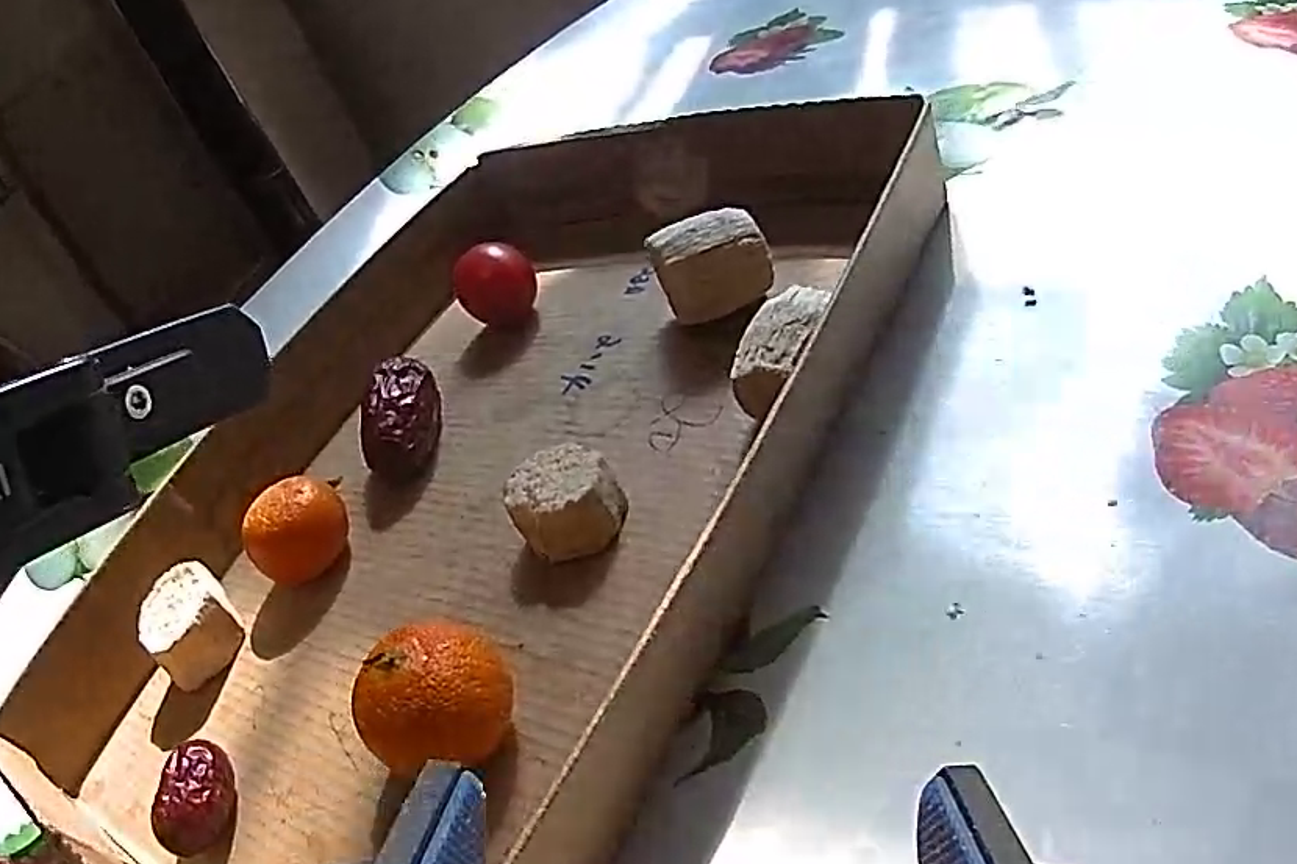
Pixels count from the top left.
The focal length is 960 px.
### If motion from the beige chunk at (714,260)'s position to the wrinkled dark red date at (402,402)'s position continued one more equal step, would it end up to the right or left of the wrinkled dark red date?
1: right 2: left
2

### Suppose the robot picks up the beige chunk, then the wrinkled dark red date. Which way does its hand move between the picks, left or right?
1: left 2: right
1

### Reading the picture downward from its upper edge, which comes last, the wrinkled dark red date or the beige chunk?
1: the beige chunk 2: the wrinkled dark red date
2

